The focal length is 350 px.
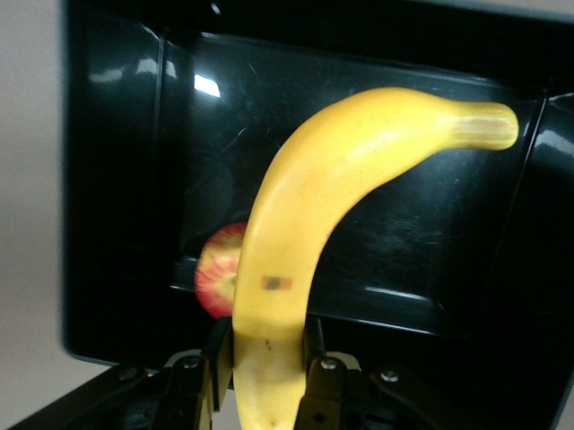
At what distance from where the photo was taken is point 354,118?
12.6 cm

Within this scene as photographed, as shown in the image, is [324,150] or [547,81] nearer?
[324,150]

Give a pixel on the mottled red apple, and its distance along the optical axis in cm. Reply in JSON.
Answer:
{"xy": [220, 282], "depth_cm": 24.2}

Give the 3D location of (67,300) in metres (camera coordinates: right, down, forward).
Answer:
(-0.145, 0.053, 0.225)

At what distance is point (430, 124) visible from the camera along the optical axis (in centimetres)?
12.8

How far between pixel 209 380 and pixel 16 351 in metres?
0.357

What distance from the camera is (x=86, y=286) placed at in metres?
0.238

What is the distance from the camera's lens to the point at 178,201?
297 mm

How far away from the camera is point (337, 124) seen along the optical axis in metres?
0.126

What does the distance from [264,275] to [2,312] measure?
0.355 metres

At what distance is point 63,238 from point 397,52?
0.253 meters

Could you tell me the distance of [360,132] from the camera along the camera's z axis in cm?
12.5

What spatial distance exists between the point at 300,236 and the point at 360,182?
30 mm

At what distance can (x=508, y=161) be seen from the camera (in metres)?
0.273

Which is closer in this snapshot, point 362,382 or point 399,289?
point 362,382

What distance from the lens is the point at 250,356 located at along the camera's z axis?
14.0 cm

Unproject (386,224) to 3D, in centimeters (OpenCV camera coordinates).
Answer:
(8.1, 0.5, 29.1)

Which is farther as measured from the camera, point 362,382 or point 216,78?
point 216,78
